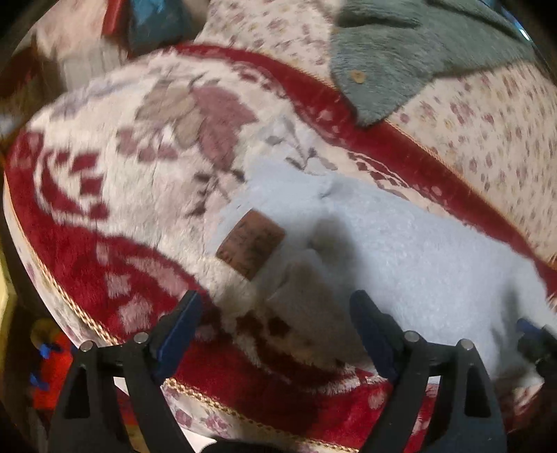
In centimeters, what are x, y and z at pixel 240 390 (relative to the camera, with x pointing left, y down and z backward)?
(2.8, 11.8, -13.0)

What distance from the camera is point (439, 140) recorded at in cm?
31.4

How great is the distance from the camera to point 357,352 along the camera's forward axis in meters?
0.122

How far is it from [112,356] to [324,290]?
0.423ft

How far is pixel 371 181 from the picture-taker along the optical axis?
30.4 cm

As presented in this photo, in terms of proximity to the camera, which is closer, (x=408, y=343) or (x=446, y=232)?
(x=408, y=343)

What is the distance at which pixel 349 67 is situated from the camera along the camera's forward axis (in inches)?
11.40

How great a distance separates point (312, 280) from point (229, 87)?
27.0cm

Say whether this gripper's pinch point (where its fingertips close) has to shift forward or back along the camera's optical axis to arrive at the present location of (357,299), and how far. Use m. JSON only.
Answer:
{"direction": "back", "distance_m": 0.029}

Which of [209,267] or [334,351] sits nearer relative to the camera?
[334,351]

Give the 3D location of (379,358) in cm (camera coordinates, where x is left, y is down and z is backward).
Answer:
(-4.3, 5.1, -7.1)

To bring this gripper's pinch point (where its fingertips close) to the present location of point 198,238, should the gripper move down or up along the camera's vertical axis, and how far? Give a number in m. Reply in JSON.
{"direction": "up", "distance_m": 0.031}

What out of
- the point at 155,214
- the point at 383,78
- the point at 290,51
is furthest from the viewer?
the point at 290,51

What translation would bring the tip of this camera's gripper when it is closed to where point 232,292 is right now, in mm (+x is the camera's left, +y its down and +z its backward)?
(37, 14, -41)

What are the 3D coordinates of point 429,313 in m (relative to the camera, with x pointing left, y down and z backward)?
(-0.142, 0.073, -0.151)

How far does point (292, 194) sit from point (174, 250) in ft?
0.365

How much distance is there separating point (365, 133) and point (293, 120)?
0.467ft

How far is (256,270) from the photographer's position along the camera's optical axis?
0.154 metres

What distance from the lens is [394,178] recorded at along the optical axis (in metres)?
0.330

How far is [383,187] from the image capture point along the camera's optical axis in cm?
29.7

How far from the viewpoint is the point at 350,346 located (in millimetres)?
124

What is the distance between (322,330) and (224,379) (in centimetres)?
8.4

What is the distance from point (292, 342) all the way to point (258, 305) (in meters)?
0.042

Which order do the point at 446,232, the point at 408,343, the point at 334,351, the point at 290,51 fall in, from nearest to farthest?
1. the point at 408,343
2. the point at 334,351
3. the point at 446,232
4. the point at 290,51

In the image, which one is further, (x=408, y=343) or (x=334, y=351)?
(x=334, y=351)

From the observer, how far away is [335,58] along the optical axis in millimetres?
288

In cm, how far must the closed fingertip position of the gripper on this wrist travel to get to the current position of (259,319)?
5.1
